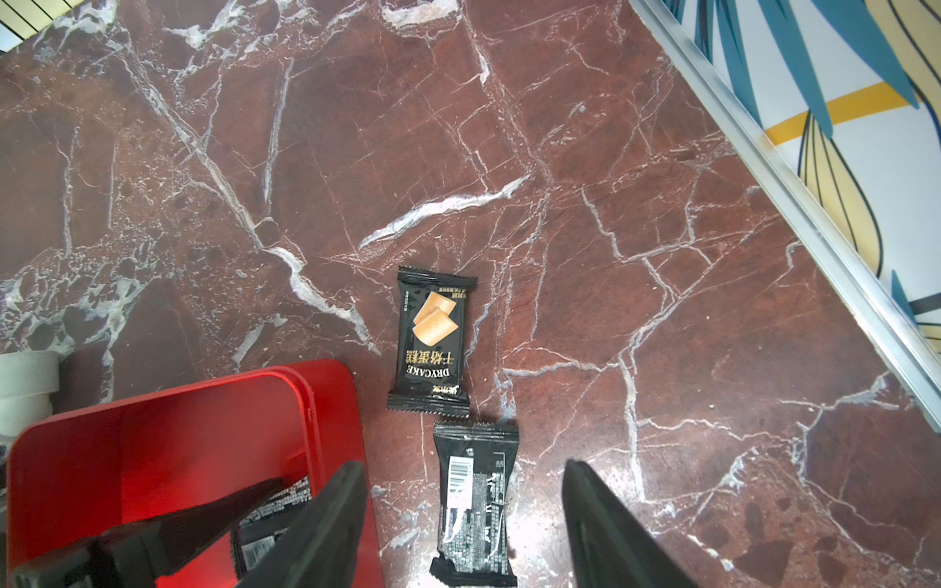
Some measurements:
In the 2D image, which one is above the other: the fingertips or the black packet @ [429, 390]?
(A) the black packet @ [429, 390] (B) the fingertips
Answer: (A) the black packet @ [429, 390]
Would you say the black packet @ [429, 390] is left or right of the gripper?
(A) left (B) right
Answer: (A) left
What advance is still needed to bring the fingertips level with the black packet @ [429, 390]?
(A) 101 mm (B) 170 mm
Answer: (A) 101 mm
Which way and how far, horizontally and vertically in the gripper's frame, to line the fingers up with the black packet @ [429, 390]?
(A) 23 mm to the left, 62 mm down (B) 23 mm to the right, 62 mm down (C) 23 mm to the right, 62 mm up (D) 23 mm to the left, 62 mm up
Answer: (A) 23 mm to the left, 62 mm down
